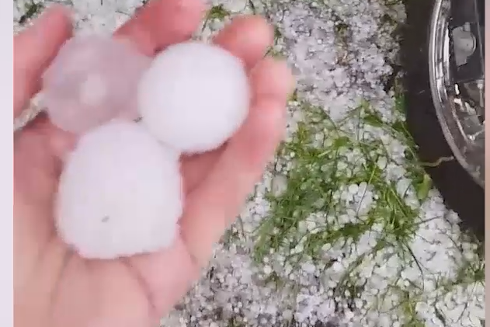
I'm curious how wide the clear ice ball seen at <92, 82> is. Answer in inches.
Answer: It measures about 1.4 inches.
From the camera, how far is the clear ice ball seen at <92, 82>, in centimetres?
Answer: Close to 29.1 centimetres.
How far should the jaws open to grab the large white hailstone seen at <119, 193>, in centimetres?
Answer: I'd estimate 4.0 centimetres.
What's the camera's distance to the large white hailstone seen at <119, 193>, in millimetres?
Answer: Maybe 290 millimetres.
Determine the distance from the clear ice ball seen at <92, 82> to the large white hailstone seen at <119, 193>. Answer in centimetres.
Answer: roughly 3.6 centimetres
